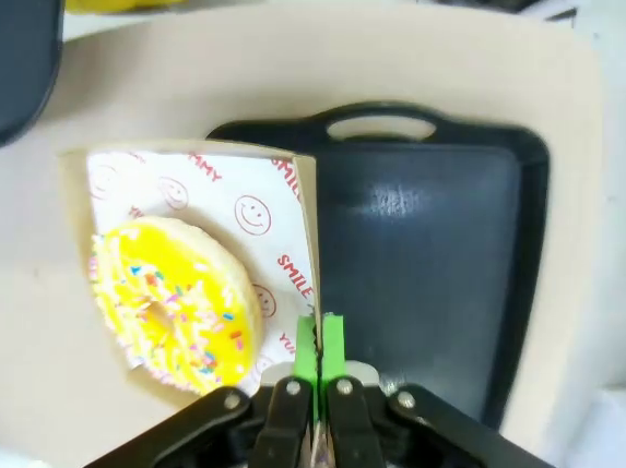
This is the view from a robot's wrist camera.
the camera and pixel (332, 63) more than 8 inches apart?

yes

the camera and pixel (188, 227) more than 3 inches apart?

yes

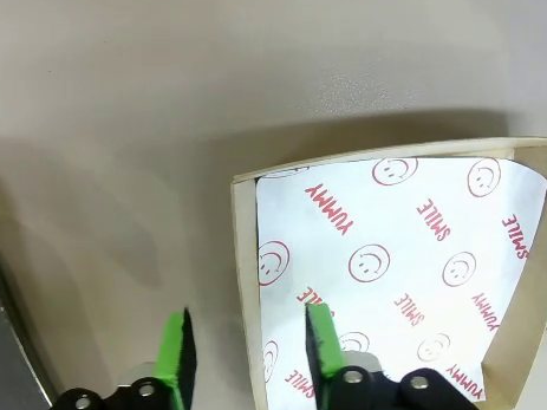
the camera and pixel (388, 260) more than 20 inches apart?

no

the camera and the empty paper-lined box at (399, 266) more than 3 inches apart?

yes

